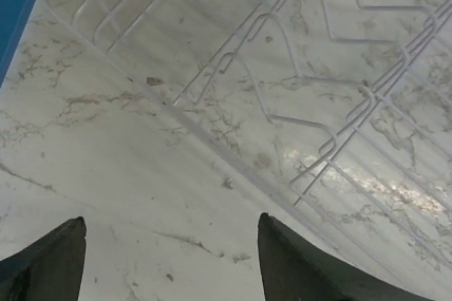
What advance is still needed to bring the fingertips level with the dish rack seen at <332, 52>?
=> About 19.6 centimetres.
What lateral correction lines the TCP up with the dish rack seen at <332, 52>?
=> Maybe 12.4 centimetres to the right.
